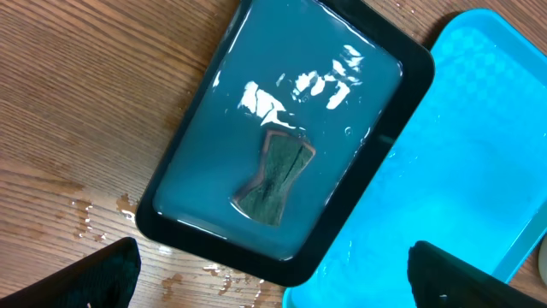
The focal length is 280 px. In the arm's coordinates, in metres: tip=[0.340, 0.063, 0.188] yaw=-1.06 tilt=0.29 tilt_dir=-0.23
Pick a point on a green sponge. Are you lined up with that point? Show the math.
Green sponge: at (287, 153)
Where the gripper would land: (236, 143)
Offset right in the picture ≈ 0.047 m
Offset up in the picture ≈ -0.007 m
Picture right, in the arm's axes = (cos(yaw), sin(yaw)) = (cos(-1.06), sin(-1.06)) = (0.489, -0.872)
Picture up, in the arm's axes = (-sin(yaw), cos(yaw)) = (0.872, 0.489)
Move = offset right · picture right + offset up · picture up = 0.047 · (0.489, -0.872) + (-0.007) · (0.872, 0.489) = (0.017, -0.044) m
Goal = tip + move = (0.340, 0.063) + (0.017, -0.044) = (0.357, 0.019) m
Distance to move = √(0.017² + (-0.044)²) = 0.047 m
Lined up (within 0.02 m)? 0.047 ≥ 0.02, so no
